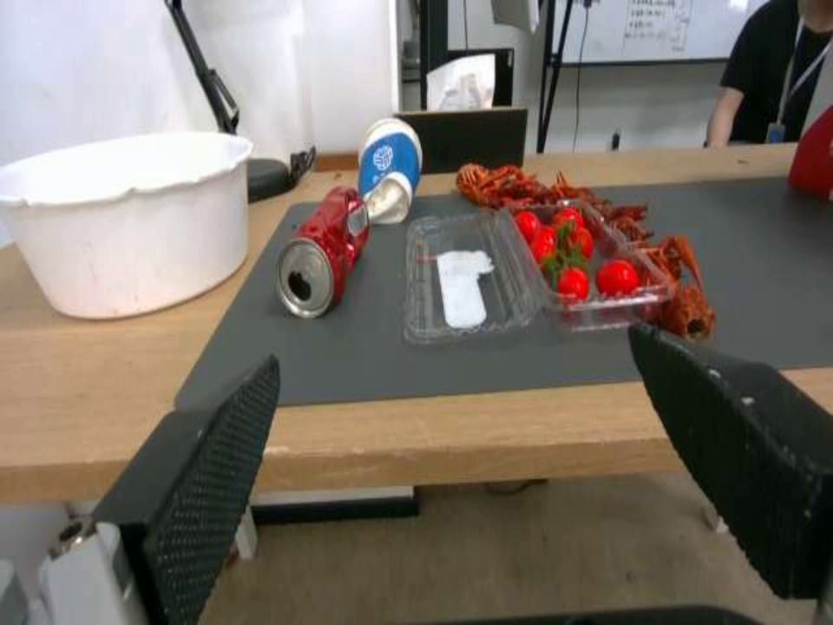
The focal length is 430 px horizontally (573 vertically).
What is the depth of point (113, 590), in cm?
6.0
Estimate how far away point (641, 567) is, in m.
1.062
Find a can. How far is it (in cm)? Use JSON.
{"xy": [391, 150], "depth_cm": 57.1}
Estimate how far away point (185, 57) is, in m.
0.781
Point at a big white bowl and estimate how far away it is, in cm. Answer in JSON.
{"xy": [126, 226], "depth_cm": 34.5}
